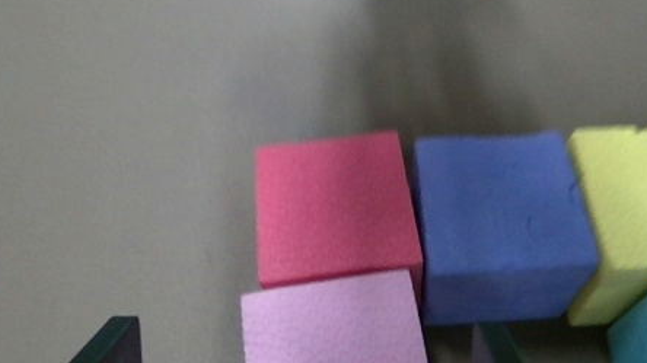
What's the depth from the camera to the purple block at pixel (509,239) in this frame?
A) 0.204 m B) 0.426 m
A) 0.204 m
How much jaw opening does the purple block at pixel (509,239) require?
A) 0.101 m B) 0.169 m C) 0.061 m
C) 0.061 m
